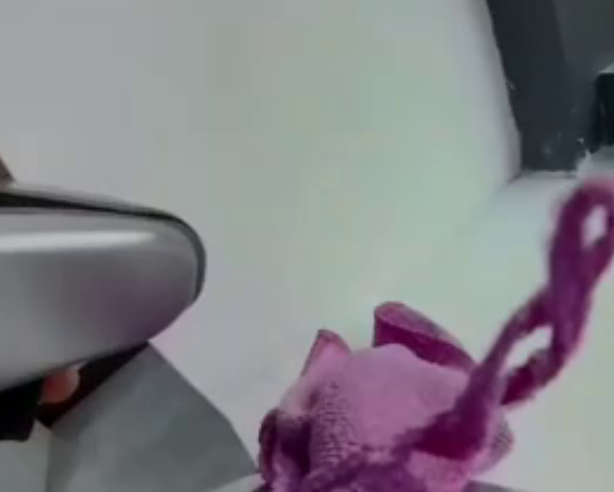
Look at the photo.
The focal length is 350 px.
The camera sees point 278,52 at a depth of 14.5cm.
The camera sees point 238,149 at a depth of 14.8cm.
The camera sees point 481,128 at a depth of 20.1cm.
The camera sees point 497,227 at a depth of 19.2cm.
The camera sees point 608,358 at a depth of 10.0cm.
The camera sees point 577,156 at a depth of 18.7cm.
